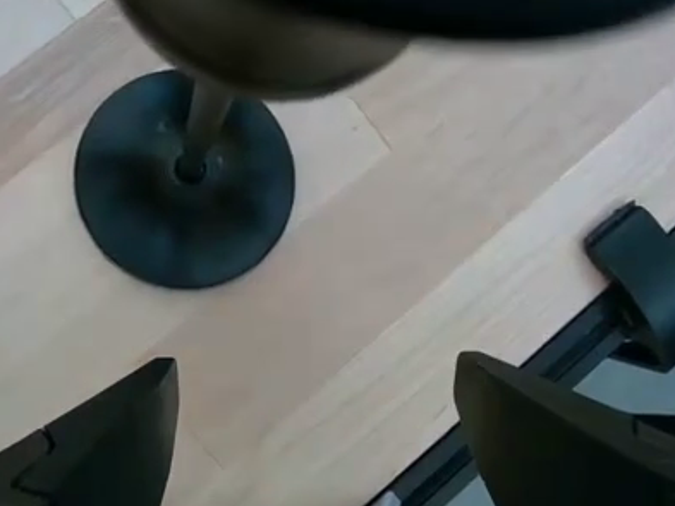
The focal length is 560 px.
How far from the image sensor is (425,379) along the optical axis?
0.659 feet

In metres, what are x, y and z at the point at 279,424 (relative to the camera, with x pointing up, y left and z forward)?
(-0.059, 0.020, 0.187)

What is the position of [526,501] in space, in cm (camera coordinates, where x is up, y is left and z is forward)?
(-3.8, -2.8, 8.6)

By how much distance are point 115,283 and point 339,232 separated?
0.249ft

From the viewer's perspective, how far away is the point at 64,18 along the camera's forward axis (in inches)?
6.54

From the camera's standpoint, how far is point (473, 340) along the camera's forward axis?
205 millimetres

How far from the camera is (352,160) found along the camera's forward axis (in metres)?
0.19

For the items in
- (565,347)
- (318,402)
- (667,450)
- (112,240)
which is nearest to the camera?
(667,450)

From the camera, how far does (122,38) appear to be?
0.561 ft

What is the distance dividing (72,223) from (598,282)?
18.6cm

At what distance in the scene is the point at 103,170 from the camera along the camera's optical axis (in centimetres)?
16.6

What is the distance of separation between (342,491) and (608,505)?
13.9 centimetres

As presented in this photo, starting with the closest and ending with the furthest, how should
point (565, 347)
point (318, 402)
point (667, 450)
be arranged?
point (667, 450) → point (318, 402) → point (565, 347)

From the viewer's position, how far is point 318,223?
0.19m

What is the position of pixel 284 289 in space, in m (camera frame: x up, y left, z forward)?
(-0.012, 0.018, 0.187)

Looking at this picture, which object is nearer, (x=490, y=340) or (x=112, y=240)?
(x=112, y=240)

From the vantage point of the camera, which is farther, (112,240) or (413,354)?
(413,354)

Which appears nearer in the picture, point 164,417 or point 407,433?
point 164,417

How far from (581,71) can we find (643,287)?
0.262ft

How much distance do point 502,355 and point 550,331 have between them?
0.02 metres

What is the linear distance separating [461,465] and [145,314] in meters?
0.12

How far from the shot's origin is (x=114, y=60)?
17.0cm

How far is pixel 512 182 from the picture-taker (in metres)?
0.21
